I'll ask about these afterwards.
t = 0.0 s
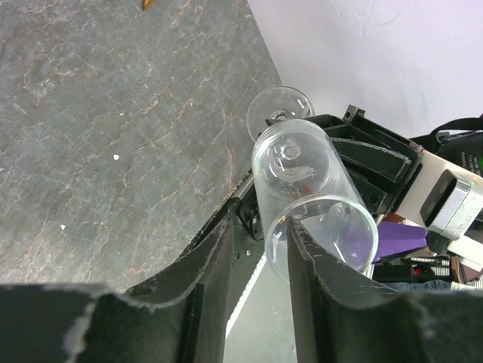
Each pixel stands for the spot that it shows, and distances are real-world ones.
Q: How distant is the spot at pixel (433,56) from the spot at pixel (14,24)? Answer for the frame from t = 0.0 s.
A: Best guess: 27.0 in.
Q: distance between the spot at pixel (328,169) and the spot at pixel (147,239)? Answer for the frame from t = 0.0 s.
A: Estimated: 11.7 in.
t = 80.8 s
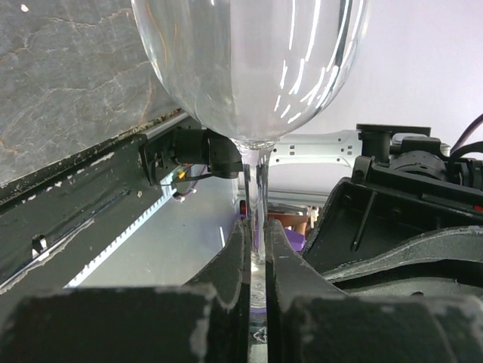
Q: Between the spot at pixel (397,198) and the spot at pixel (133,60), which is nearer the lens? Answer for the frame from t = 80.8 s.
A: Looks like the spot at pixel (397,198).
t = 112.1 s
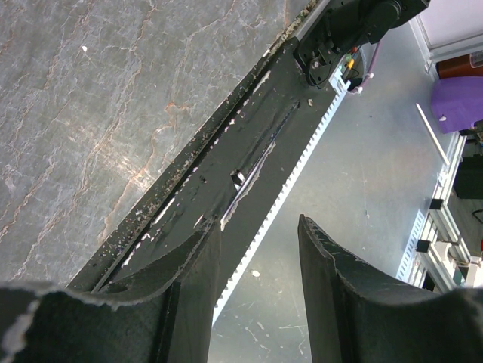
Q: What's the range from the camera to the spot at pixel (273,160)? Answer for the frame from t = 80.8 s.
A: Approximately 21.1 in.
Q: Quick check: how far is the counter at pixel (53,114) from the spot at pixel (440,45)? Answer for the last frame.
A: My estimate is 31.0 in.
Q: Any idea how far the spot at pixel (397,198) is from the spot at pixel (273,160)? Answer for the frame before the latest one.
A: 14.3 in
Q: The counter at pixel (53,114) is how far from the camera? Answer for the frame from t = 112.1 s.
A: I'd say 10.9 in.
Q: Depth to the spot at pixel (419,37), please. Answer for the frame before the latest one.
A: Its depth is about 25.7 in.
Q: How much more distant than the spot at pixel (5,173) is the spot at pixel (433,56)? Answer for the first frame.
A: Approximately 12.9 in.
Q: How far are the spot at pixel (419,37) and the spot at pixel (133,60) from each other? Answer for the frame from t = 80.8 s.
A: Around 22.4 in.
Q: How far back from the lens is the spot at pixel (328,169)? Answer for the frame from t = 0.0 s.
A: The camera is 6.7 in from the spot at pixel (328,169).
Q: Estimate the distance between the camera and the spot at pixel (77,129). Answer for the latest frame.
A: Depth: 11.3 in.
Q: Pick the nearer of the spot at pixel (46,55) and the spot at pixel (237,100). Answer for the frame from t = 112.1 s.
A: The nearer one is the spot at pixel (46,55).
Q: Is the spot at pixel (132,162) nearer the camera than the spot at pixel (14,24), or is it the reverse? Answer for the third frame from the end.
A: That's the spot at pixel (14,24).
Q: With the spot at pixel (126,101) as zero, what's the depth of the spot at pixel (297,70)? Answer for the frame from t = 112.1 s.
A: Approximately 5.5 in.
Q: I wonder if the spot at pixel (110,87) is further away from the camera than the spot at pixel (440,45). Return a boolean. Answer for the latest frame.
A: False
